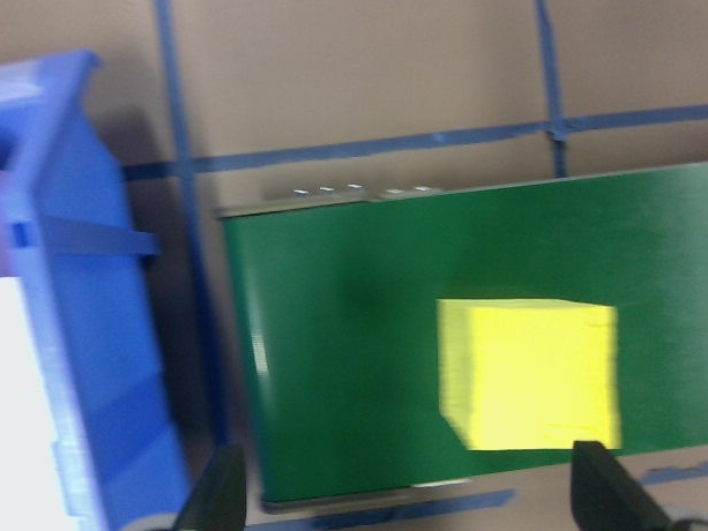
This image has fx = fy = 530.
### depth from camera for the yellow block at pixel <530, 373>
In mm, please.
About 218 mm.

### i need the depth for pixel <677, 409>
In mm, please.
About 274 mm.

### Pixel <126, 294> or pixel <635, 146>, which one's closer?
Pixel <126, 294>.

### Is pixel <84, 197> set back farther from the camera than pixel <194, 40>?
No.

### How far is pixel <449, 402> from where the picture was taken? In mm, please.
About 271 mm.

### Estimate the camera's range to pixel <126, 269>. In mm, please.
About 303 mm.

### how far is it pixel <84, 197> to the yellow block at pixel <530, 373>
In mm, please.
About 228 mm.

